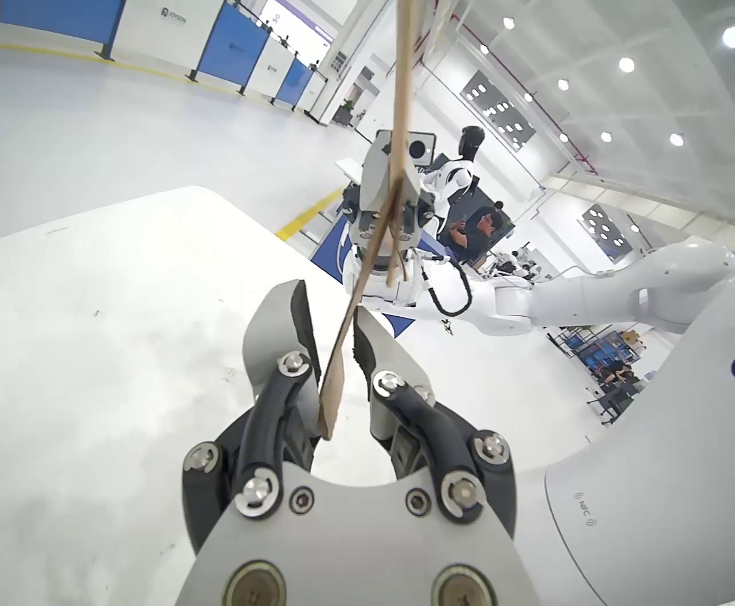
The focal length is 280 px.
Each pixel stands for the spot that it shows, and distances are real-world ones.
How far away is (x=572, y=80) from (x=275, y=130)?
17.377 ft

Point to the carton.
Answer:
(339, 368)

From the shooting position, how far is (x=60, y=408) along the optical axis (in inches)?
9.12

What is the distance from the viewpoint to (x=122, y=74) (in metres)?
2.26

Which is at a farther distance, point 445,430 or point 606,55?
point 606,55

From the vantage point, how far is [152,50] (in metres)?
2.64

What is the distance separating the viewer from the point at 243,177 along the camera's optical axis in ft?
7.93

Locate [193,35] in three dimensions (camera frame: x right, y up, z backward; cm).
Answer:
(-191.0, 319.9, -291.3)

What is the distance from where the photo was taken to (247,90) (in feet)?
14.10

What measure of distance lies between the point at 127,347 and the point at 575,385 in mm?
6428

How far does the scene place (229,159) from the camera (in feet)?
8.18

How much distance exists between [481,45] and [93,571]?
8.25 metres

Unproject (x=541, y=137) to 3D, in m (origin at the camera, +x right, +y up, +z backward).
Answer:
(4.130, 3.891, -5.911)

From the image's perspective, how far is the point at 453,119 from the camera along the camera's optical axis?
240.04 inches

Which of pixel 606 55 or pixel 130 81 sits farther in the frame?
pixel 606 55

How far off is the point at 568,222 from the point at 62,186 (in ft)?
26.13

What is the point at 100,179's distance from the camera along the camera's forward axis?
53.44 inches

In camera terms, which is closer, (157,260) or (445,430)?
(445,430)
